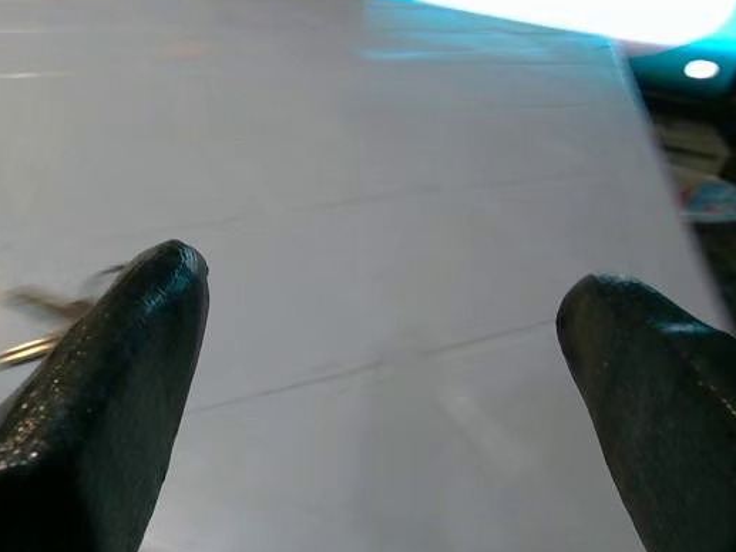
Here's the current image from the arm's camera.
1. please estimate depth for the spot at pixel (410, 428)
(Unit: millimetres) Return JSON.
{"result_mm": 195}
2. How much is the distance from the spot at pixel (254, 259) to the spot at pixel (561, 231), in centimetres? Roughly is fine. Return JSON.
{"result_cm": 17}
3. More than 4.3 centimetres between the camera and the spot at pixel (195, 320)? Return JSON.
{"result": true}
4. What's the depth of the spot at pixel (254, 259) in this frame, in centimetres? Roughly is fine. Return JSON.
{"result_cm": 26}
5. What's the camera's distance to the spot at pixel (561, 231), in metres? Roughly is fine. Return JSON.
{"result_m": 0.32}
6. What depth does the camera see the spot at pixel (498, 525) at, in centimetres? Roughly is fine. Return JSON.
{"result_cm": 17}
